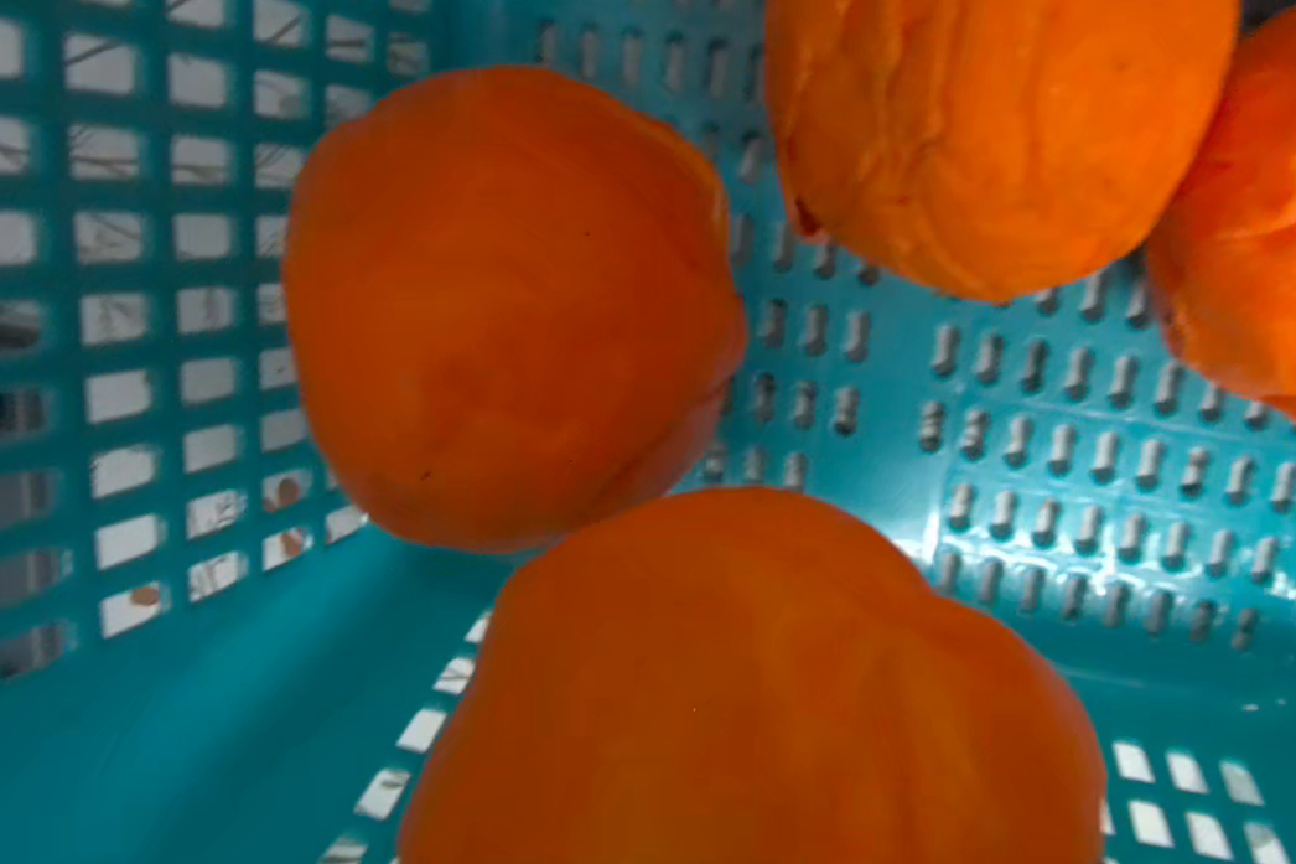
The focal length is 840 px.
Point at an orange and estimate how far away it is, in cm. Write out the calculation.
Pixel: (518, 312)
Edge pixels: (292, 345), (726, 270)
Apparent span = √((726 - 292)² + (345 - 270)²) = 440 px
True span ≈ 6.3 cm
Distance = focal length × true span / apparent span = 840 × 6.3 / 440 = 12.0 cm
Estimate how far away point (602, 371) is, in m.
0.118
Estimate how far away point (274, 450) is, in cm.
15.3
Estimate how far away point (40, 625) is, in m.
0.117
